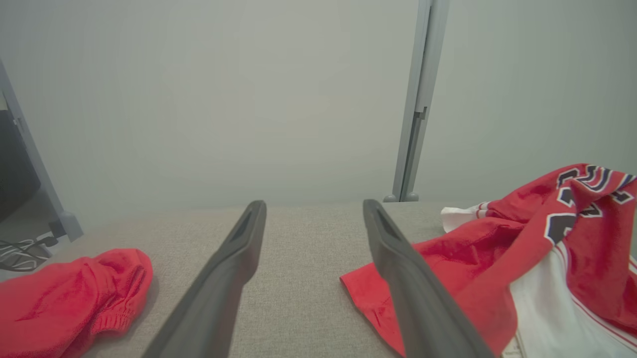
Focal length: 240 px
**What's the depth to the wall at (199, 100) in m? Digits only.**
0.574

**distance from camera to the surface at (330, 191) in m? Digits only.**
0.716

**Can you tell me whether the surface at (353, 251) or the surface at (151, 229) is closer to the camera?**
surface at (353, 251)

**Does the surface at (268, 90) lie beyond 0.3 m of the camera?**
Yes.

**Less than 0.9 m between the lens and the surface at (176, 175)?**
Yes.

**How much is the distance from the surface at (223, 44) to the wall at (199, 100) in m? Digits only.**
0.139

